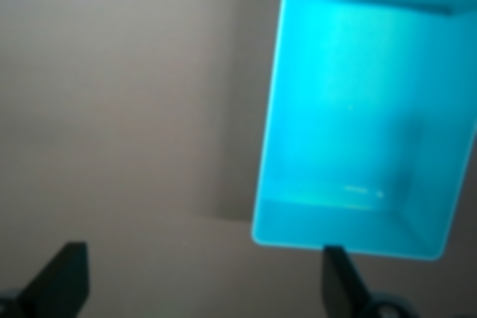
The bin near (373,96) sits 44.0 cm from the gripper's fingertips.
